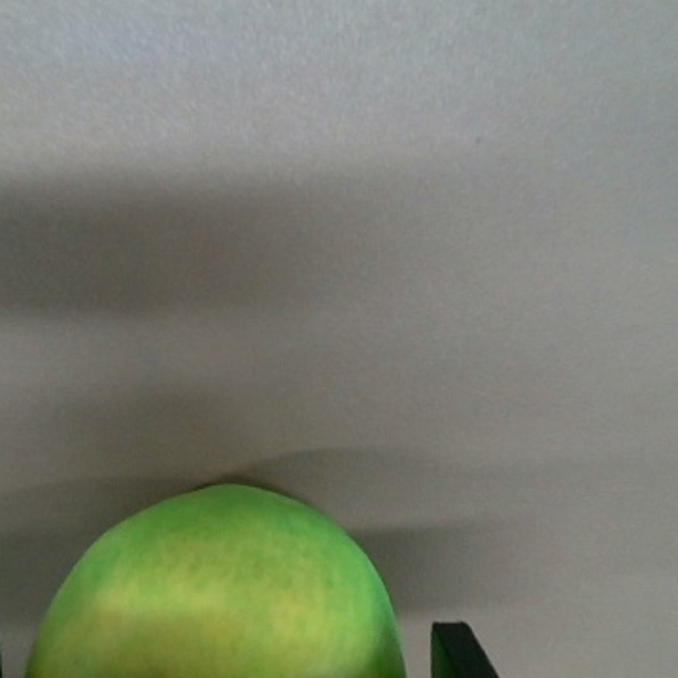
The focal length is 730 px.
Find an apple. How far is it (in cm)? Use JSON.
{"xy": [216, 677], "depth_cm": 12.9}
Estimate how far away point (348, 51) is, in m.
0.146
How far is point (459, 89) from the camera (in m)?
0.150
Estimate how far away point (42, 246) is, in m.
0.156
